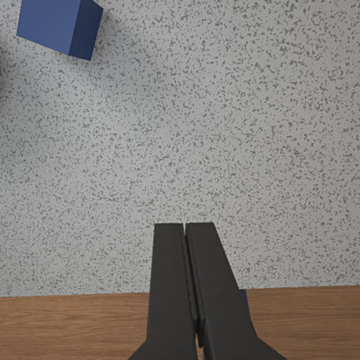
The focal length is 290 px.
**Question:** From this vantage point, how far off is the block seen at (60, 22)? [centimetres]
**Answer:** Approx. 25.7 cm.

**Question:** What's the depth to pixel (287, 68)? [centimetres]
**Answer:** Approx. 29.9 cm.

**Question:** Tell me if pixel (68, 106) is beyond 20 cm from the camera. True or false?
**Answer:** True.

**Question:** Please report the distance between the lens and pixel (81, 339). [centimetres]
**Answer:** Approx. 134.8 cm.

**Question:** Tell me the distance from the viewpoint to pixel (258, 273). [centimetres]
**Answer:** Approx. 36.6 cm.

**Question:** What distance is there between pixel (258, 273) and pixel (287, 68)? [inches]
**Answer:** Approx. 9.2 in.

